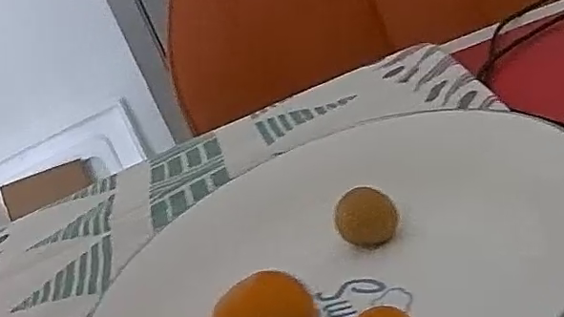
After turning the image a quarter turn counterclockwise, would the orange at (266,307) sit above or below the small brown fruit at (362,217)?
below
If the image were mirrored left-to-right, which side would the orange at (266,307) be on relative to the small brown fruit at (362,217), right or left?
right
